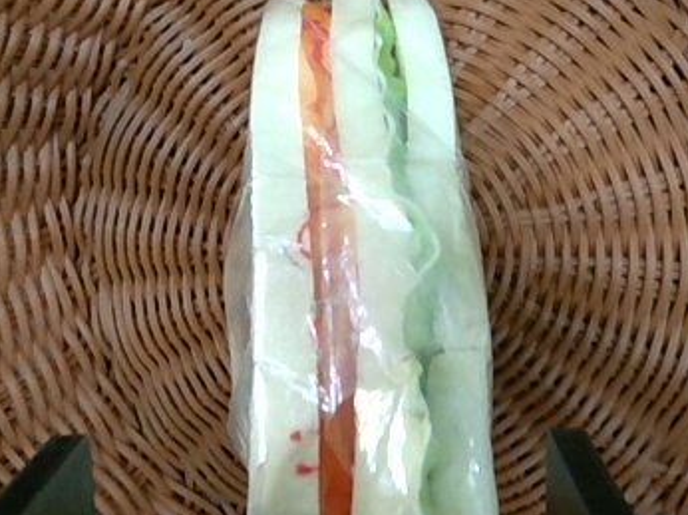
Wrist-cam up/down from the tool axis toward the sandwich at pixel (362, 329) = up
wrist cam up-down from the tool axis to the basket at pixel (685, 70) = up by 67 mm
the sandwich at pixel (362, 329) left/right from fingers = right by 10 mm
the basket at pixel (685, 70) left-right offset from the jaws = right by 104 mm
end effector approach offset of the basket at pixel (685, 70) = 72 mm
